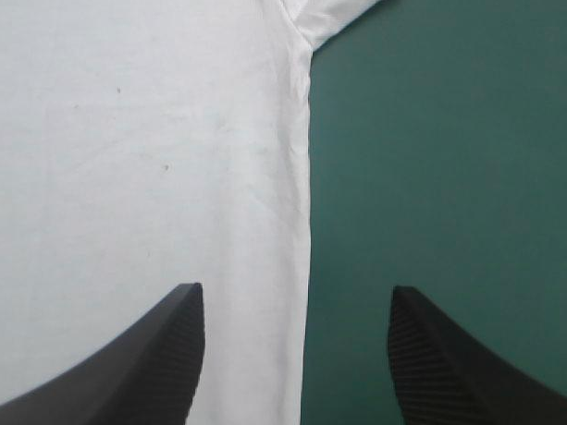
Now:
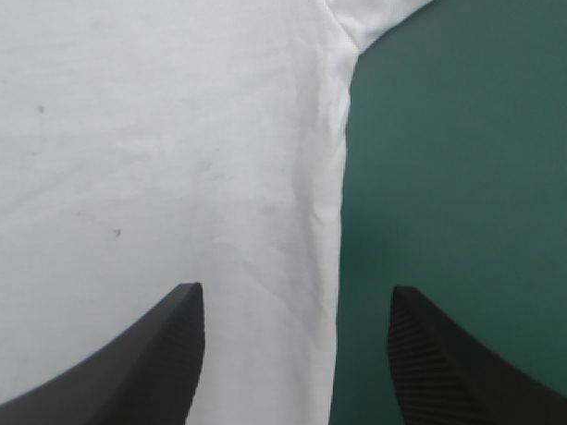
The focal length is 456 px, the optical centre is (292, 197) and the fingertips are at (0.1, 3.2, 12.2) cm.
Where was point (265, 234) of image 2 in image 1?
[261, 166]
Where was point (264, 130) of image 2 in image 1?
[257, 100]
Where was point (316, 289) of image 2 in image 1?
[295, 199]
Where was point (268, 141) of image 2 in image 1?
[260, 106]
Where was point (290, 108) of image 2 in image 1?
[273, 85]
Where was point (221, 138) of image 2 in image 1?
[231, 106]
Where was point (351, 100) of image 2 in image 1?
[310, 78]
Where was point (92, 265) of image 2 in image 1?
[150, 188]
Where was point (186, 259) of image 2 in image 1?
[210, 183]
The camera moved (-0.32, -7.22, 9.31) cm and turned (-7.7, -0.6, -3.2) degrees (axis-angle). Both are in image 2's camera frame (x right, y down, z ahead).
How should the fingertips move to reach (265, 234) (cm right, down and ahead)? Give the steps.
Same point in image 1: (261, 166)
Lens distortion: small
Without the rotation = (261, 166) rotated by (7.7, 0.6, 3.2) degrees = (269, 102)
Parallax in y = 102 - 234 = -132 px
Pixels from centre = 102 - 197 = -95 px
Depth = (focal length * move down - pixels from centre * move ahead) / parallax = (456 * (-7.22) - (-95) * 9.31) / (-132) = (-3292.32 - (-884.45)) / (-132) = -2407.87 / (-132) = 18.2 cm
Right of the camera = (x - centre x) * depth / focal length = (265 - 292) * 18.2 / 456 = -1.1 cm
Down from the camera = (y - centre y) * depth / focal length = (234 - 197) * 18.2 / 456 = 1.5 cm
From the fingertips = (right, down, depth) - fingertips = (-1.1, 1.5, 18.2) - (0.1, 3.2, 12.2) = (-1.2, -1.7, 6.0) cm
Would closing now pinch that exact spot? no
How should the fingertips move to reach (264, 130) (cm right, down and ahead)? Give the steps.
Same point in image 1: (257, 100)
Lens distortion: small
Without the rotation = (257, 100) rotated by (7.7, 0.6, 3.2) degrees = (268, 32)
Parallax in y = 32 - 130 = -98 px
Pixels from centre = 32 - 197 = -165 px
Depth = (focal length * move down - pixels from centre * move ahead) / parallax = (456 * (-7.22) - (-165) * 9.31) / (-98) = (-3292.32 - (-1536.15)) / (-98) = -1756.17 / (-98) = 17.9 cm
Right of the camera = (x - centre x) * depth / focal length = (264 - 292) * 17.9 / 456 = -1.1 cm
Down from the camera = (y - centre y) * depth / focal length = (130 - 197) * 17.9 / 456 = -2.6 cm
From the fingertips = (right, down, depth) - fingertips = (-1.1, -2.6, 17.9) - (0.1, 3.2, 12.2) = (-1.2, -5.8, 5.7) cm
Would closing now pinch that exact spot? no
